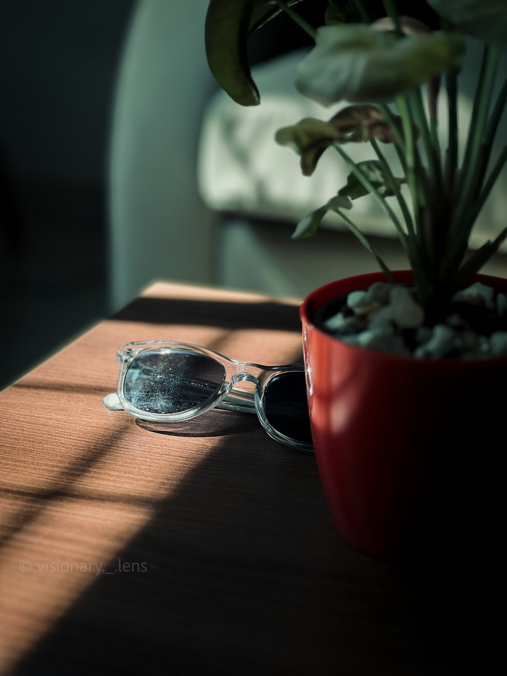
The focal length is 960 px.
Which of the surface at (450, 540) and the sunglass lens near (171, 381) is at the front, depth-wise? surface at (450, 540)
Between the surface at (442, 234) and the surface at (96, 406), which is nearer the lens? surface at (442, 234)
Give the depth of the clear plastic sunglass frame relative to the camera. [m] 0.491
How far into the scene is the sunglasses, counting from the camera? [m] 0.496
What depth does the camera see the surface at (69, 484) at? [m] 0.434
Tell me the distance between the sunglasses near (211, 388) and the clear plastic sunglass frame near (217, 397). [m] 0.007
Q: distance between the surface at (96, 406) and the sunglass lens near (171, 381)? [m] 0.041
